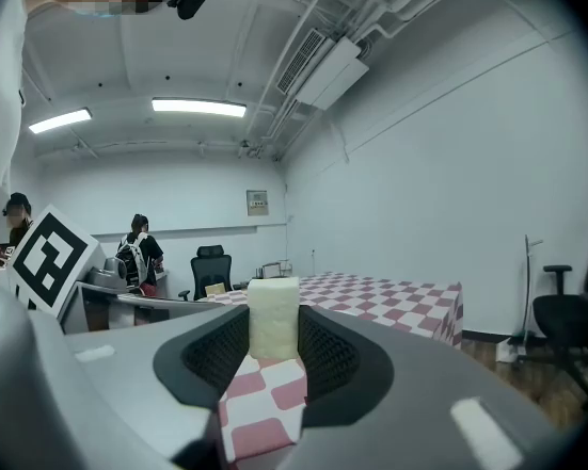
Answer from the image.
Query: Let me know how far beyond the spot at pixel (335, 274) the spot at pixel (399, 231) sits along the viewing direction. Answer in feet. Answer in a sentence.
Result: The front-to-back separation from the spot at pixel (335, 274) back to the spot at pixel (399, 231) is 0.9 feet.
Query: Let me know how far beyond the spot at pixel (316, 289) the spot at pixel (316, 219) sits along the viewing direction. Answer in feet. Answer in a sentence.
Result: The front-to-back separation from the spot at pixel (316, 289) back to the spot at pixel (316, 219) is 5.8 feet.
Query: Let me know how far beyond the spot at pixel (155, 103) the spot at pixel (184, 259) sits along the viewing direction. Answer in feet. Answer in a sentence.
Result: The front-to-back separation from the spot at pixel (155, 103) back to the spot at pixel (184, 259) is 4.7 feet.
